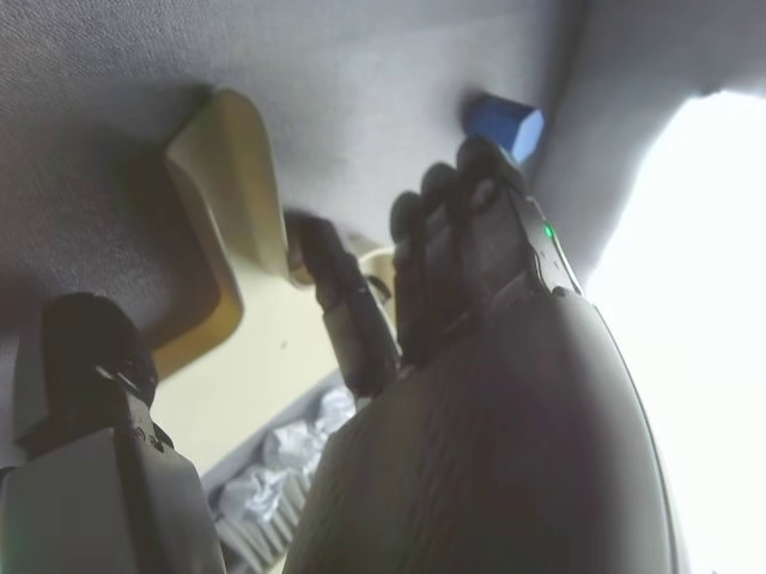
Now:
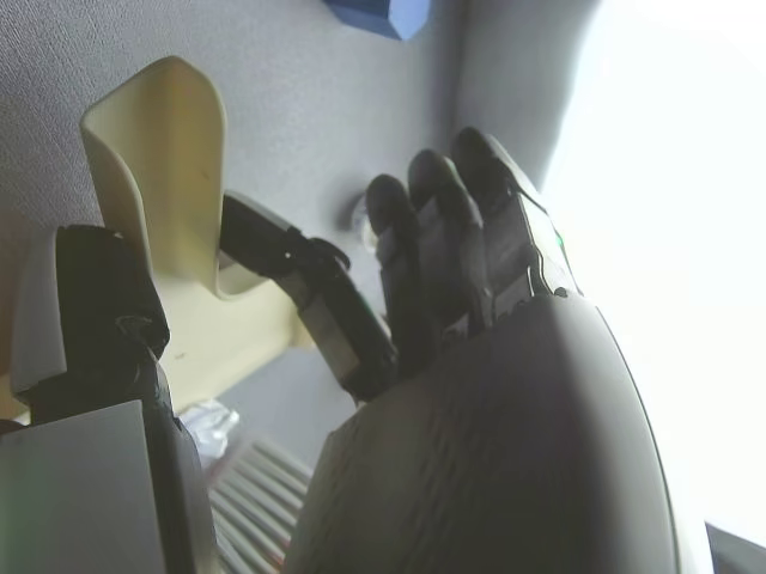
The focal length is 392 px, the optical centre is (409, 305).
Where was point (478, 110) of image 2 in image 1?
[552, 197]
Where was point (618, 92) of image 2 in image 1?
[672, 196]
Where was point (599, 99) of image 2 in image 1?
[656, 200]
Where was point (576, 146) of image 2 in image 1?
[634, 233]
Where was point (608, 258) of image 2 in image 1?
[656, 328]
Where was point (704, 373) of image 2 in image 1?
[741, 442]
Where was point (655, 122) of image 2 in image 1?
[703, 222]
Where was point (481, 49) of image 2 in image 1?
[561, 152]
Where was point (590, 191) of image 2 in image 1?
[644, 270]
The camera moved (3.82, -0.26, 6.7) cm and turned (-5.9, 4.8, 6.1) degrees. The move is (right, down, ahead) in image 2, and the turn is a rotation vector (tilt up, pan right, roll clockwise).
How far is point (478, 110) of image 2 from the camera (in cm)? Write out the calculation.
Match in image 1: (552, 197)
Lens distortion: small
Corrected for the turn = (552, 197) rotated by (5.9, -4.8, -6.1) degrees = (506, 142)
Disparity in y = 142 - 110 = 32 px
Pixels from centre = 142 - 305 = -163 px
Depth = (focal length * move down - pixels from centre * move ahead) / disparity = (392 * (-0.26) - (-163) * 6.7) / 32 = (-101.92 - (-1092.1)) / 32 = 990.18 / 32 = 30.9 cm
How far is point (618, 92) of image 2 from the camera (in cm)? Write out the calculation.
Match in image 1: (672, 196)
Lens distortion: small
Corrected for the turn = (672, 196) rotated by (5.9, -4.8, -6.1) degrees = (621, 132)
Disparity in y = 132 - 92 = 40 px
Pixels from centre = 132 - 305 = -173 px
Depth = (focal length * move down - pixels from centre * move ahead) / disparity = (392 * (-0.26) - (-173) * 6.7) / 40 = (-101.92 - (-1159.1)) / 40 = 1057.18 / 40 = 26.4 cm
